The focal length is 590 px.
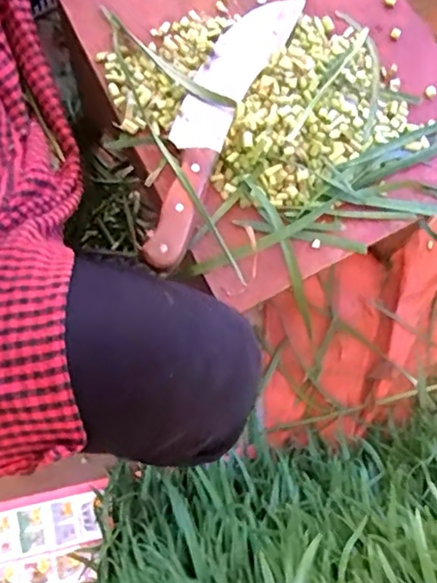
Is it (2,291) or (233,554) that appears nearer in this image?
(2,291)

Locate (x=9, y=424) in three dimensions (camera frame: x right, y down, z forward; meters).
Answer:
(-0.139, 0.089, 0.398)

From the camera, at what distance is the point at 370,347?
2.618 ft

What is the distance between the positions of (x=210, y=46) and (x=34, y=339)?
0.345 m

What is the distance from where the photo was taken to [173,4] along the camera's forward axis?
23.95 inches

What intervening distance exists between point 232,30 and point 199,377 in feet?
1.248

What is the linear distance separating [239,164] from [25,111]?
219 millimetres

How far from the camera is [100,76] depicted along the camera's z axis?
1.902ft

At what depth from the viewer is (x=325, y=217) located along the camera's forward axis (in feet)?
1.786

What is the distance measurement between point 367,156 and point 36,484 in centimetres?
57.2

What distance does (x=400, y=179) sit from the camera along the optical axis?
56.2 centimetres

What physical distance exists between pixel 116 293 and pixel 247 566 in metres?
0.316

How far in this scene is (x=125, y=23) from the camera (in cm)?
59.6

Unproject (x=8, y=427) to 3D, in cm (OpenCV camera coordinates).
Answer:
(-14.1, 9.2, 39.9)

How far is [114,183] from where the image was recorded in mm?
869

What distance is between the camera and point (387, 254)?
863 millimetres

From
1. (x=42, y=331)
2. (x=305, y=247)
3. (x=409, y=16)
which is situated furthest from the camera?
(x=409, y=16)

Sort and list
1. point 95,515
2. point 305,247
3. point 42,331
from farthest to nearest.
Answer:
point 95,515 → point 305,247 → point 42,331

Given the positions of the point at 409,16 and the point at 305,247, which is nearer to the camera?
the point at 305,247

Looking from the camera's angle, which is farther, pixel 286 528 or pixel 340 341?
pixel 340 341

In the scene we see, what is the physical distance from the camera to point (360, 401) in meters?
0.802

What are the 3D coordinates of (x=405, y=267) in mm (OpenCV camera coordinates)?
(271, -34, 858)

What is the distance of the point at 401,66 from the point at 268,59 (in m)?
0.140
